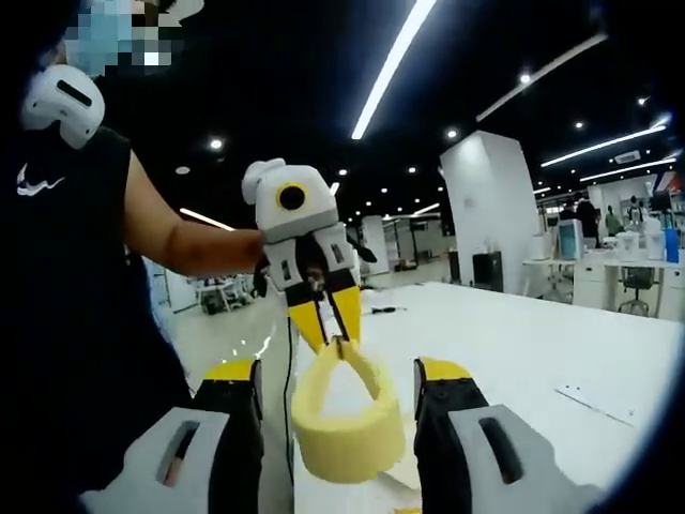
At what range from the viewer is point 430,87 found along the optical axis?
5.898 feet

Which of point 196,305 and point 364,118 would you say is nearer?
point 364,118

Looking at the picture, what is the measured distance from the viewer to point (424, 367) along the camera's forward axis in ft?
0.29

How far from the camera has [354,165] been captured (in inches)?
145.34

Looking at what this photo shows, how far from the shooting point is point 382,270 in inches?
213.95

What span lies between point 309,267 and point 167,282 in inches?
198.05

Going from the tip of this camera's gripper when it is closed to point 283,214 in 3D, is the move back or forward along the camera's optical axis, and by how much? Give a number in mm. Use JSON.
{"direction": "forward", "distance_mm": 66}

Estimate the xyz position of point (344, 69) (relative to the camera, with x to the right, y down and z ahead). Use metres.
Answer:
(0.060, -1.875, 1.604)

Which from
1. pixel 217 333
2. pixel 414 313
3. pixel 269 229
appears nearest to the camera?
pixel 269 229

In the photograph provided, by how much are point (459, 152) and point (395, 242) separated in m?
2.93

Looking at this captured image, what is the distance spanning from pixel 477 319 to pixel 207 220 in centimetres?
541.6

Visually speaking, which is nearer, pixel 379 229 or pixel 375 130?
pixel 375 130

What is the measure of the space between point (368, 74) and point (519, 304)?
7.682ft

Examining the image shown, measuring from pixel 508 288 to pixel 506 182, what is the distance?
139.7 centimetres

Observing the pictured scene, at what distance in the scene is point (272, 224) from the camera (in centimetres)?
19.6

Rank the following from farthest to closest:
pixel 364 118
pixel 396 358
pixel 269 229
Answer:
pixel 364 118 > pixel 396 358 > pixel 269 229

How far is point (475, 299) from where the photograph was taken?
1.15 meters

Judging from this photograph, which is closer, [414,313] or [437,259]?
[414,313]

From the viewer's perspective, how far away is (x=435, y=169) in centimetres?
392.5

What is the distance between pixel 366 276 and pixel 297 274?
17.626ft

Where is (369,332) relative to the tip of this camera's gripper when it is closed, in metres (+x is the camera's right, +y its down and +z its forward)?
(0.133, 0.265, 0.863)

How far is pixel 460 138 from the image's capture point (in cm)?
256.3

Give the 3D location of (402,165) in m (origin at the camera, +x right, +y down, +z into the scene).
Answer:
(1.191, -1.774, 3.771)

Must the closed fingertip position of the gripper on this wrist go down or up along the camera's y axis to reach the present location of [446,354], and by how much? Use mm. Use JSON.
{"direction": "down", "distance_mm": 246}

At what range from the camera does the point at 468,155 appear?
2.57m

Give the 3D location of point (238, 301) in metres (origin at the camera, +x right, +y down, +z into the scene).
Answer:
(-2.641, 1.039, 5.536)

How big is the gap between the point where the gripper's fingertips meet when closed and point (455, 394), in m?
0.07
